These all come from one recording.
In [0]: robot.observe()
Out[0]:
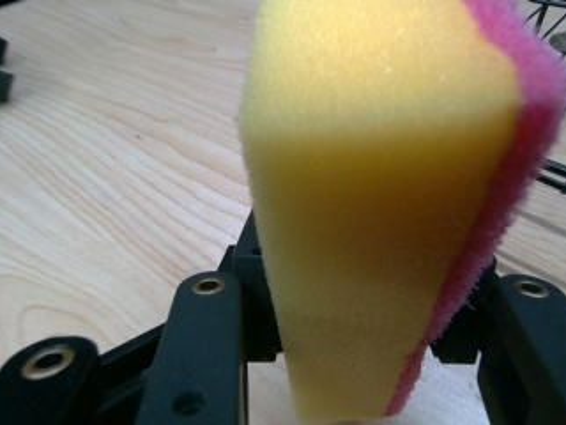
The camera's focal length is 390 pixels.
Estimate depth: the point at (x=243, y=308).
Its depth is about 2.8 inches.
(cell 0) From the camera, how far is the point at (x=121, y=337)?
I'd estimate 6.4 inches.
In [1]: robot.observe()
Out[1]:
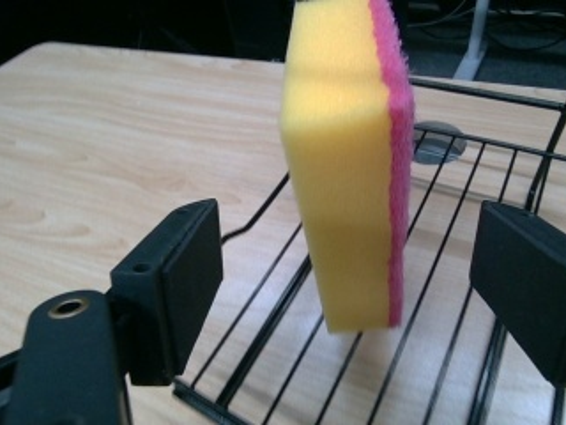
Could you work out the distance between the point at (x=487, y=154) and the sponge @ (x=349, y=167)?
My estimate is 8.3 inches.
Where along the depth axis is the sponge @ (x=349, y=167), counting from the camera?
3.5 inches.
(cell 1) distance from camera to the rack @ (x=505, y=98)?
I'd estimate 8.4 inches.
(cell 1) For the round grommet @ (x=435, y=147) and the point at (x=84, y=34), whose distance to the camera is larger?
I think the point at (x=84, y=34).
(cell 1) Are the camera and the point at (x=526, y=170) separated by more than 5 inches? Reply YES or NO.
YES
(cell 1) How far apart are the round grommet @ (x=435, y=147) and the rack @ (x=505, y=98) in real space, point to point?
I get 2.4 inches.
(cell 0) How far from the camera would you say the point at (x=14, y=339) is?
6.7 inches from the camera.
